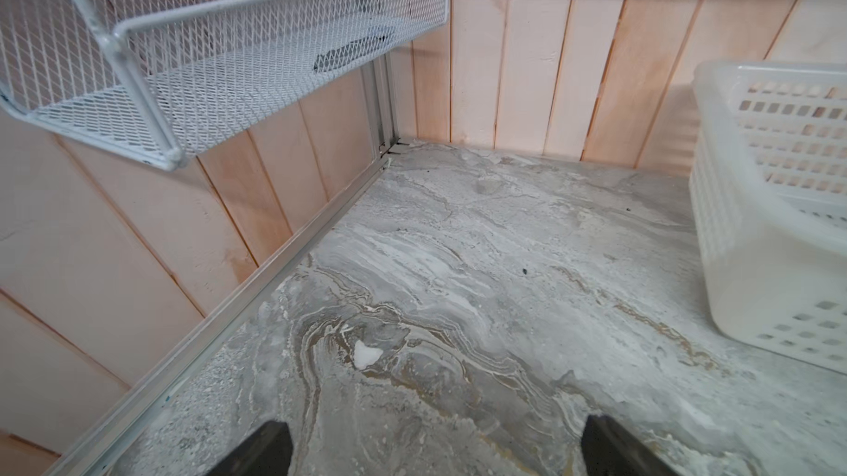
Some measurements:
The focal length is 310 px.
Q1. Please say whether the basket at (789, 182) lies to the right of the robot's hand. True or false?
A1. true

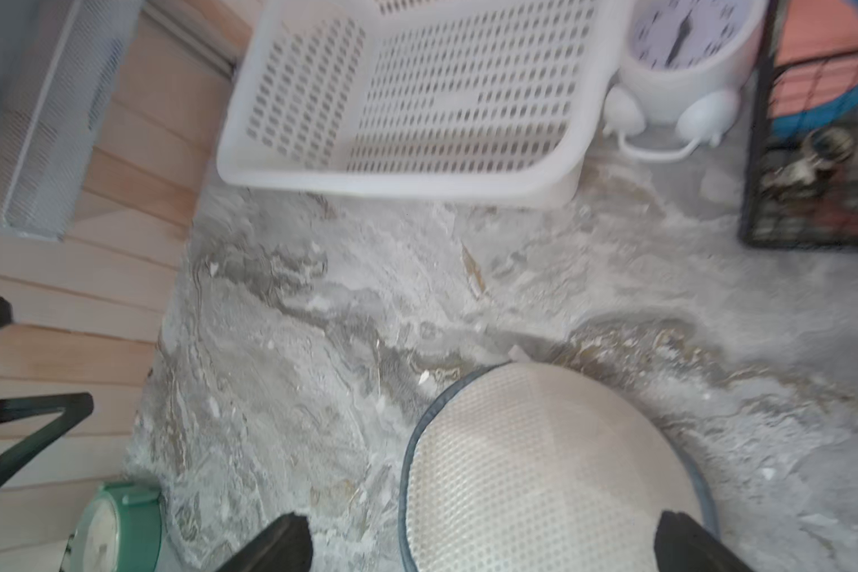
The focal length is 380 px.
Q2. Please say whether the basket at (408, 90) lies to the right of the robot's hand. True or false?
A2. false

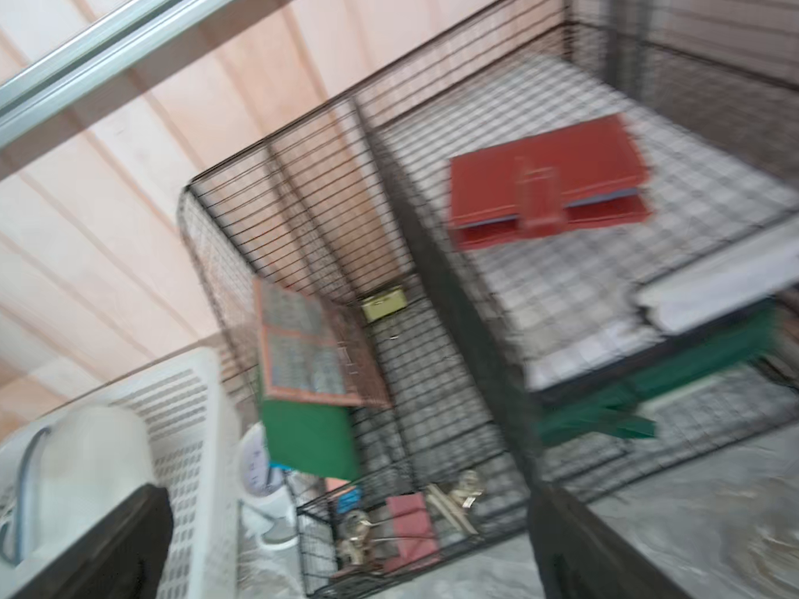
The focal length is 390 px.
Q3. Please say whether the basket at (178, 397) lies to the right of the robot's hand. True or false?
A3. false

